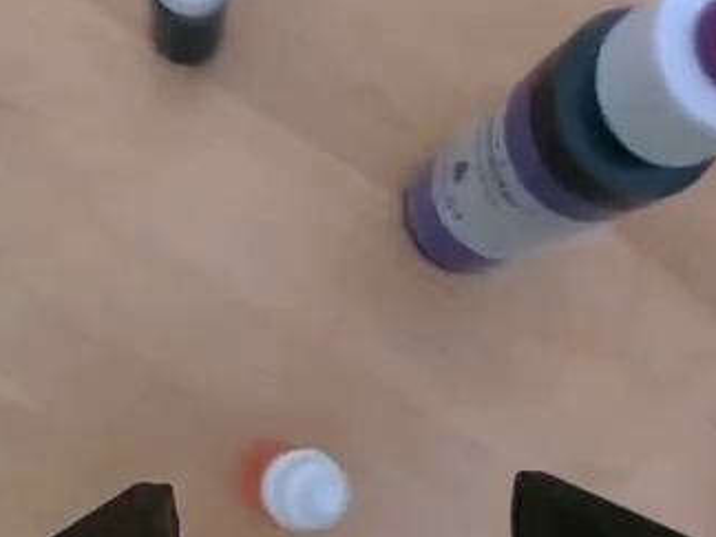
to reach the larger purple bottle at 608,120 do the jaws go right?
(A) Yes (B) No
(A) Yes
How far in front of the end effector tip, along its axis, is the larger purple bottle at 608,120, in centimeters?
3 cm
How close are the fingertips to the small dark bottle at 191,16, distance-wise?
(A) 2 cm (B) 12 cm (C) 3 cm (D) 6 cm
(B) 12 cm
Is the separation between the white cap at 299,489 and the tool tip below 4 cm?
(A) Yes (B) No
(B) No
you need to point at the larger purple bottle at 608,120 - up or down in your camera picture?
(A) up (B) down
(A) up
